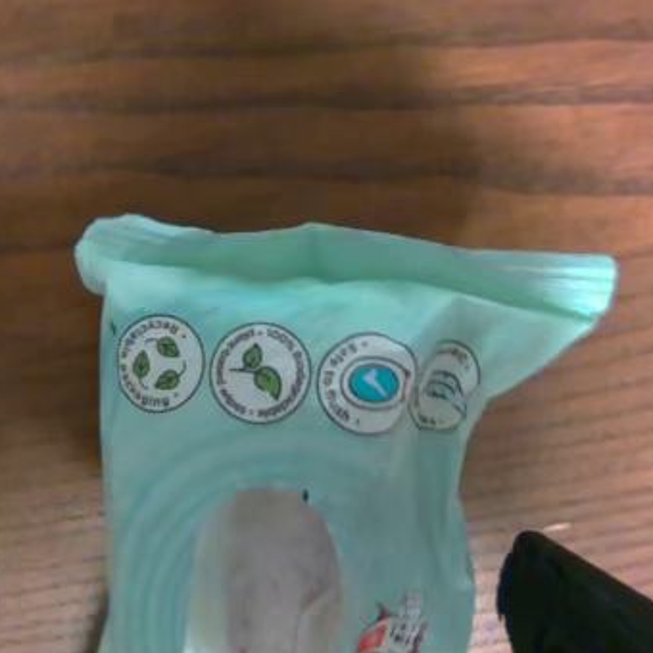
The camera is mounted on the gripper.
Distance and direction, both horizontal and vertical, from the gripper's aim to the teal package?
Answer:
Right: 0.4 in / up: 1.3 in.
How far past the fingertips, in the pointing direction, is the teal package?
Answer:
0.3 in.
